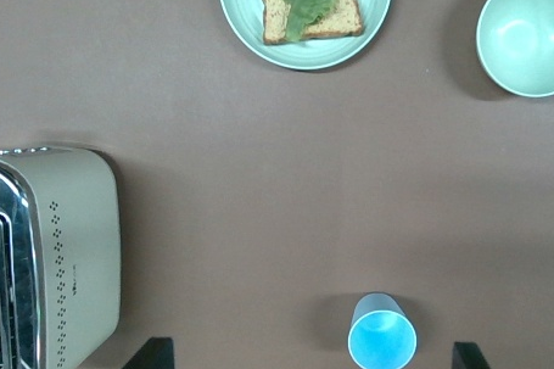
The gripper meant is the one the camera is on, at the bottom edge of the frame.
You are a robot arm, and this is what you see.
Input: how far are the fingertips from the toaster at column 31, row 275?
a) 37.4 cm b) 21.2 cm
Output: a) 37.4 cm
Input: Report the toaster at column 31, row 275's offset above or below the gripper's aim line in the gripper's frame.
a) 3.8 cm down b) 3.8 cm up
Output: a) 3.8 cm down
